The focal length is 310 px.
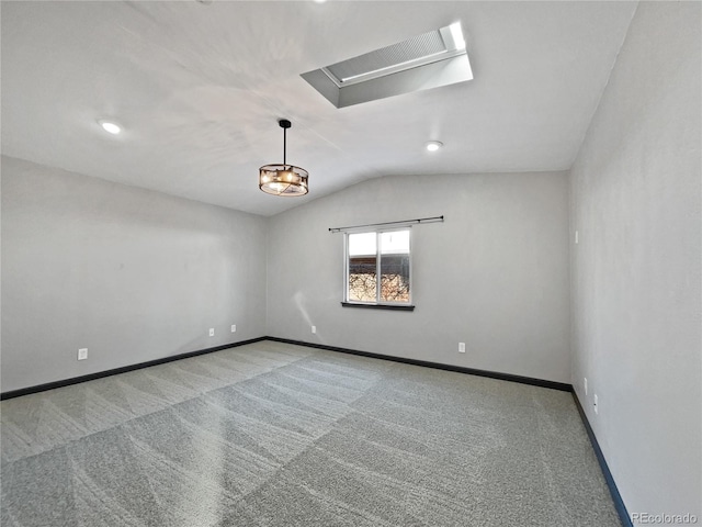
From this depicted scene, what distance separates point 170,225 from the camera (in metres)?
4.53

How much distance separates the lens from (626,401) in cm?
159

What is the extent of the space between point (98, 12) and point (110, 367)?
12.5 feet

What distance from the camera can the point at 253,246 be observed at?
19.0ft

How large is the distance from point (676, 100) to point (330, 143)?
275 cm

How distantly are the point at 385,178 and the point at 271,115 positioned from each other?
2.32m

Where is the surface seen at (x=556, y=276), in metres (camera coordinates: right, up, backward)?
(2.33, -0.14, -3.52)

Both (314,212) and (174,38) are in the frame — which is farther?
(314,212)

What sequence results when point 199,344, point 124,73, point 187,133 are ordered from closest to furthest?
point 124,73 < point 187,133 < point 199,344

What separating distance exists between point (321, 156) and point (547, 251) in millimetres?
2857

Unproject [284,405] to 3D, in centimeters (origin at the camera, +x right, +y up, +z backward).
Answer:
(-65, -139, -303)

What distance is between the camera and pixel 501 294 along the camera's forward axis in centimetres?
381

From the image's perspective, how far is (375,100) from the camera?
8.01 ft

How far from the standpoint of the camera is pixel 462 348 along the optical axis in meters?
4.03

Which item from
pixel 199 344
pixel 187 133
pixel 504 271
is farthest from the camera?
pixel 199 344

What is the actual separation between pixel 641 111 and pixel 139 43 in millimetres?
2723

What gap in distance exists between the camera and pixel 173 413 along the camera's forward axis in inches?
112

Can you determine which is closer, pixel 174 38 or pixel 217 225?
pixel 174 38

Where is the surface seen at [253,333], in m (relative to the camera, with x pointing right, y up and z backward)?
(-1.80, -1.29, -5.77)

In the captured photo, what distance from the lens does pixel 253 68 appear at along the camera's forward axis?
6.91 ft

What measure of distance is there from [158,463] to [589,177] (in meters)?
3.78

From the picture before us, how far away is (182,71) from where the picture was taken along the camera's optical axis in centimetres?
215

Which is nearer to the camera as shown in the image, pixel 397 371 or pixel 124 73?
pixel 124 73
